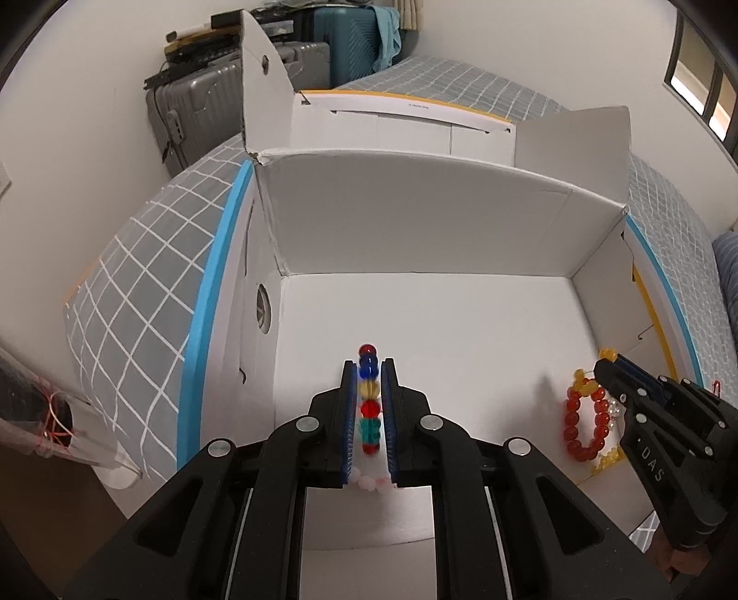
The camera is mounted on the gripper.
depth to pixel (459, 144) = 355 millimeters.
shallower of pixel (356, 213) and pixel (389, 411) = Pixel (389, 411).
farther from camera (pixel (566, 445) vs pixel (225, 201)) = Pixel (225, 201).
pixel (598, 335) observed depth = 234 millimeters.
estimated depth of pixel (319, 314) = 227 millimeters.
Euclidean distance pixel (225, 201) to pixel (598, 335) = 448 millimeters.
